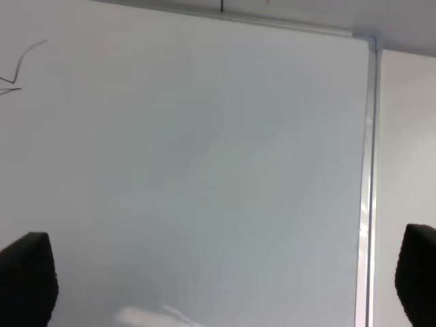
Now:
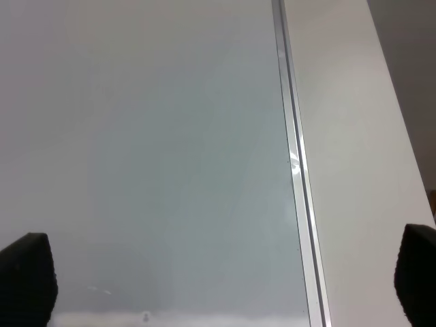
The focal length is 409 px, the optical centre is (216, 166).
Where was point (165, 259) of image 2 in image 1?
[232, 293]
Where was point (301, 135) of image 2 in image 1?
[374, 202]
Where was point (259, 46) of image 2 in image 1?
[349, 110]
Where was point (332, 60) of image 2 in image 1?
[418, 133]
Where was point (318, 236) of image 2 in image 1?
[374, 302]
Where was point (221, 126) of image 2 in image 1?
[300, 181]
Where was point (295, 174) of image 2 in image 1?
[362, 239]
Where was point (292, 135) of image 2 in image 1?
[366, 200]
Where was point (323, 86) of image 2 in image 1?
[405, 157]
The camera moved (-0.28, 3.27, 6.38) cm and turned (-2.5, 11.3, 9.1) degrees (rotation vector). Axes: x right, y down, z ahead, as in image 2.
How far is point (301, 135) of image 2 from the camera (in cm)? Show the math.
In image 1: (374, 202)
Lens distortion: small
Corrected for the turn = (374, 202) rotated by (2.5, -11.3, -9.1) degrees = (289, 165)
Disparity in y = 165 - 135 = 30 px
Pixels from centre = 165 - 166 = -1 px
Depth = (focal length * move down - pixels from centre * move ahead) / disparity = (409 * 3.27 - (-1) * 6.38) / 30 = (1337.43 - (-6.38)) / 30 = 1343.81 / 30 = 44.8 cm
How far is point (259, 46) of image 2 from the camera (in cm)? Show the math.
In image 1: (349, 110)
Lens distortion: small
Corrected for the turn = (349, 110) rotated by (2.5, -11.3, -9.1) degrees = (254, 81)
Disparity in y = 81 - 46 = 35 px
Pixels from centre = 81 - 166 = -85 px
Depth = (focal length * move down - pixels from centre * move ahead) / disparity = (409 * 3.27 - (-85) * 6.38) / 35 = (1337.43 - (-542.3)) / 35 = 1879.73 / 35 = 53.7 cm
